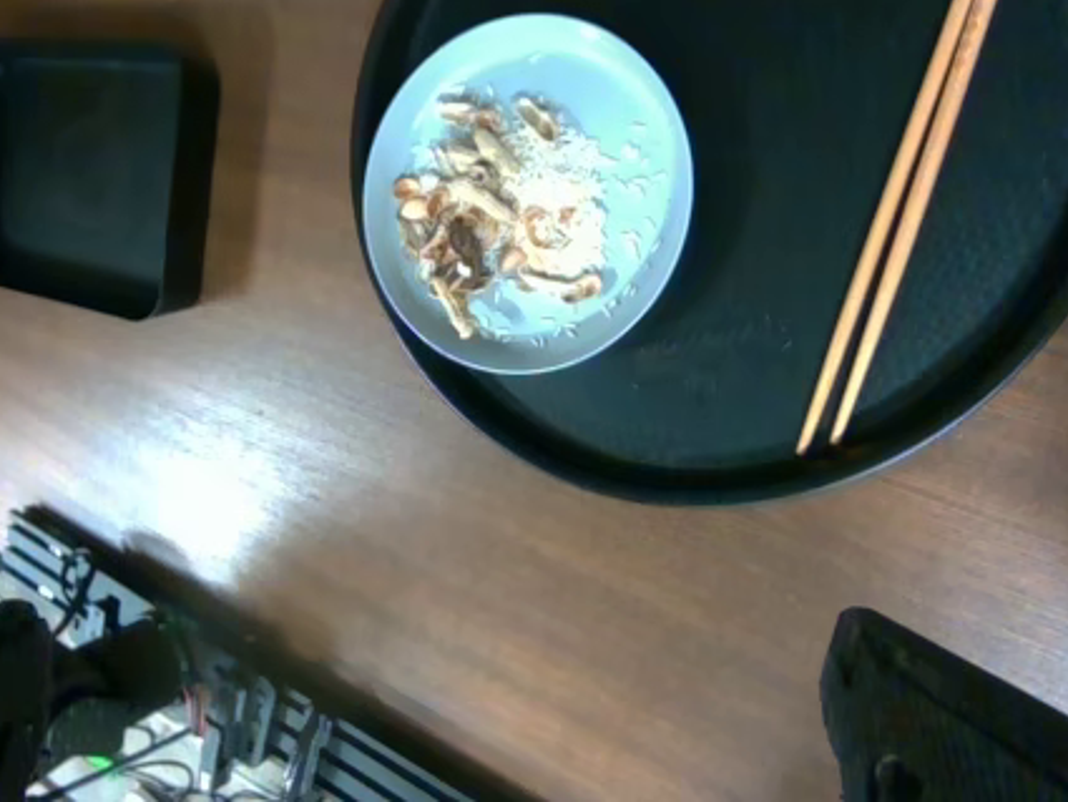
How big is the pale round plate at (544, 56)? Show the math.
Real size ≈ 18.7 cm
Edges: (527, 16), (527, 373)
Size in pixels = 373 − 16 = 357 px
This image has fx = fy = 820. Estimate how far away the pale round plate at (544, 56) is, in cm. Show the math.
Distance = focal length × real size ÷ size in pixels = 820 × 18.7 ÷ 357 = 43.0 cm
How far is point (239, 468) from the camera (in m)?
0.569
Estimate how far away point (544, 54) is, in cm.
43.3
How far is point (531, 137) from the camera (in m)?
0.436
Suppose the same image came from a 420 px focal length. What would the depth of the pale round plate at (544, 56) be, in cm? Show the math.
Distance = focal length × real size ÷ size in pixels = 420 × 18.7 ÷ 357 = 22.0 cm
